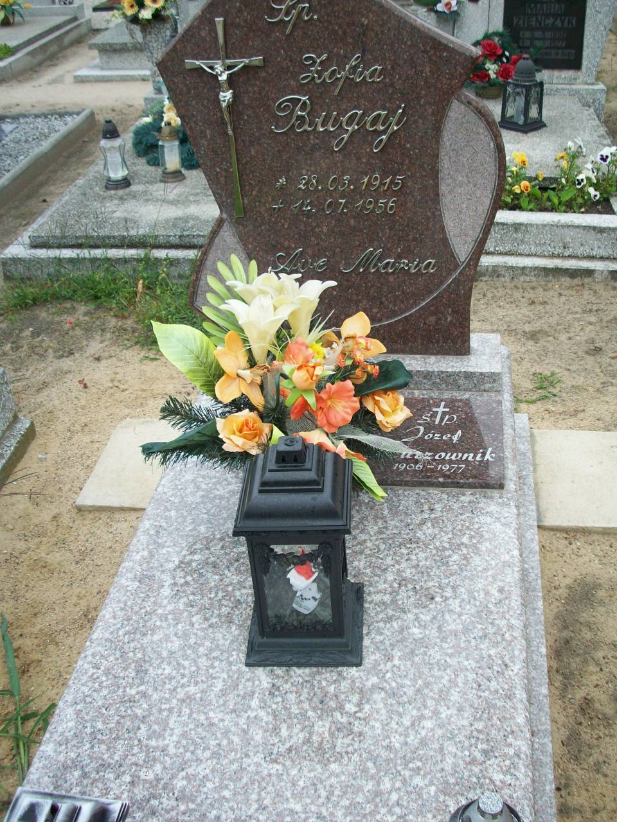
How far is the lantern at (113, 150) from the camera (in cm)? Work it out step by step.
Edges: (107, 119), (118, 190)
Real span: about 29.0 cm
Span in pixels = sqrt((118 - 107)^2 + (190 - 119)^2) = 72 px
Focal length: about 880 px
Depth = focal length * real span / span in pixels = 880 * 29.0 / 72 = 354.4 cm
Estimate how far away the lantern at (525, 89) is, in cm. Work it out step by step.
Edges: (529, 56), (521, 133)
Real span: about 32.8 cm
Span in pixels = sqrt((529 - 521)^2 + (133 - 56)^2) = 77 px
Depth = focal length * real span / span in pixels = 880 * 32.8 / 77 = 374.9 cm
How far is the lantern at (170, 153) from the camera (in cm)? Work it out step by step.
Edges: (169, 125), (173, 183)
Real span: about 23.8 cm
Span in pixels = sqrt((173 - 169)^2 + (183 - 125)^2) = 58 px
Depth = focal length * real span / span in pixels = 880 * 23.8 / 58 = 361.1 cm
